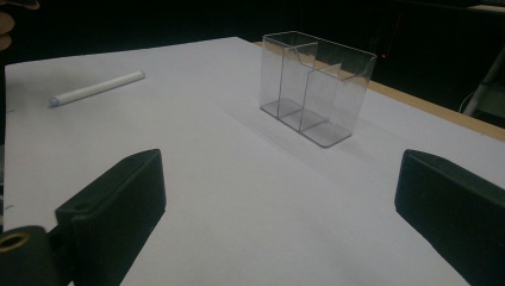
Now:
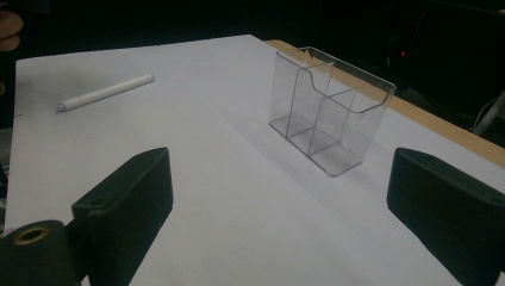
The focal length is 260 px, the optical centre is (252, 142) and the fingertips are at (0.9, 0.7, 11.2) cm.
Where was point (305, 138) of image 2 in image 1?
[295, 118]
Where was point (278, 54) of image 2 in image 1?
[265, 39]
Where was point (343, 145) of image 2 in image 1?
[332, 122]
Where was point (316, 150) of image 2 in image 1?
[306, 127]
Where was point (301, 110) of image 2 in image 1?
[290, 92]
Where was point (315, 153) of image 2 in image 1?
[305, 129]
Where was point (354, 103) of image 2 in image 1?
[340, 73]
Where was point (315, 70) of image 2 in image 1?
[300, 52]
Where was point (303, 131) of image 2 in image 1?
[292, 112]
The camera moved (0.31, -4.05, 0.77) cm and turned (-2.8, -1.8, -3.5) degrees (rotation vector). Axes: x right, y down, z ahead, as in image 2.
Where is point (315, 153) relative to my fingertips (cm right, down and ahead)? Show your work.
In image 1: (305, 129)
Lens distortion: small
With the camera's turn undone = (305, 129) rotated by (2.8, 1.8, 3.5) degrees = (315, 120)
Parallax in y = 120 - 153 = -33 px
Pixels from centre = 120 - 142 = -22 px
Depth = (focal length * move down - pixels from centre * move ahead) / parallax = (260 * (-4.05) - (-22) * 0.77) / (-33) = (-1053 - (-16.94)) / (-33) = -1036.06 / (-33) = 31.4 cm
Right of the camera = (x - centre x) * depth / focal length = (315 - 252) * 31.4 / 260 = 7.6 cm
Down from the camera = (y - centre y) * depth / focal length = (153 - 142) * 31.4 / 260 = 1.3 cm
From the fingertips = (right, down, depth) - fingertips = (7.6, 1.3, 31.4) - (0.9, 0.7, 11.2) = (6.7, 0.6, 20.2) cm
Is that point where the fingertips would close? no
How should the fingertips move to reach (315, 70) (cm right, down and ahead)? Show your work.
In image 1: (300, 52)
Lens distortion: small
With the camera's turn undone = (300, 52) rotated by (2.8, 1.8, 3.5) degrees = (315, 40)
Parallax in y = 40 - 70 = -30 px
Pixels from centre = 40 - 142 = -102 px
Depth = (focal length * move down - pixels from centre * move ahead) / parallax = (260 * (-4.05) - (-102) * 0.77) / (-30) = (-1053 - (-78.54)) / (-30) = -974.46 / (-30) = 32.5 cm
Right of the camera = (x - centre x) * depth / focal length = (315 - 252) * 32.5 / 260 = 7.9 cm
Down from the camera = (y - centre y) * depth / focal length = (70 - 142) * 32.5 / 260 = -9.0 cm
From the fingertips = (right, down, depth) - fingertips = (7.9, -9.0, 32.5) - (0.9, 0.7, 11.2) = (7.0, -9.7, 21.3) cm
Is that point where the fingertips would close? no
